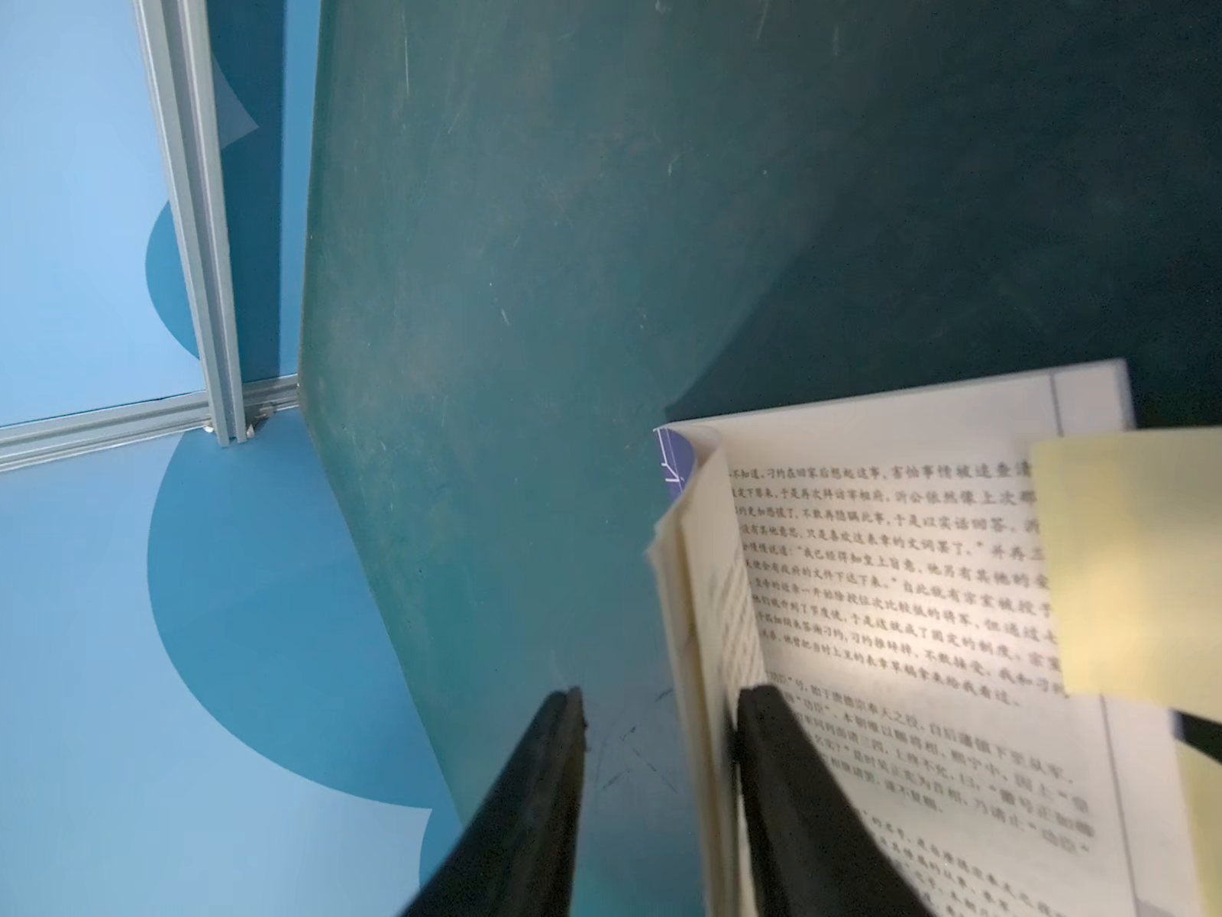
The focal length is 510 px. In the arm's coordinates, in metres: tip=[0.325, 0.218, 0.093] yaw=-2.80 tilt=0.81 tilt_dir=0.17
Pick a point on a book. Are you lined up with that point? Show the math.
Book: at (849, 555)
Going straight down, the gripper lands at: (854, 561)
Error right in the picture: about -0.002 m
Error up in the picture: about 0.002 m
Picture right, in the arm's axes = (cos(yaw), sin(yaw)) = (cos(-2.80), sin(-2.80)) = (-0.942, -0.335)
Picture up, in the arm's axes = (-sin(yaw), cos(yaw)) = (0.335, -0.942)
Move = error right * picture right + error up * picture up = -0.002 * (-0.942, -0.335) + 0.002 * (0.335, -0.942) = (0.003, -0.001) m
Goal = tip + move = (0.325, 0.218) + (0.003, -0.001) = (0.328, 0.217) m
Distance to move = sqrt(0.003^2 + (-0.001)^2) = 0.003 m
Lined up (within 0.02 m)? 0.003 < 0.02, so yes
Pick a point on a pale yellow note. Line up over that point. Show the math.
Pale yellow note: at (1210, 536)
Going straight down, the gripper lands at: (854, 561)
Error right in the picture: about 0.063 m
Error up in the picture: about 0.034 m
Picture right, in the arm's axes = (cos(yaw), sin(yaw)) = (cos(-2.80), sin(-2.80)) = (-0.942, -0.335)
Picture up, in the arm's axes = (-sin(yaw), cos(yaw)) = (0.335, -0.942)
Move = error right * picture right + error up * picture up = 0.063 * (-0.942, -0.335) + 0.034 * (0.335, -0.942) = (-0.048, -0.053) m
Goal = tip + move = (0.325, 0.218) + (-0.048, -0.053) = (0.277, 0.165) m
Distance to move = sqrt((-0.048)^2 + (-0.053)^2) = 0.072 m
Already lined up (within 0.02 m)? 0.072 >= 0.02, so no
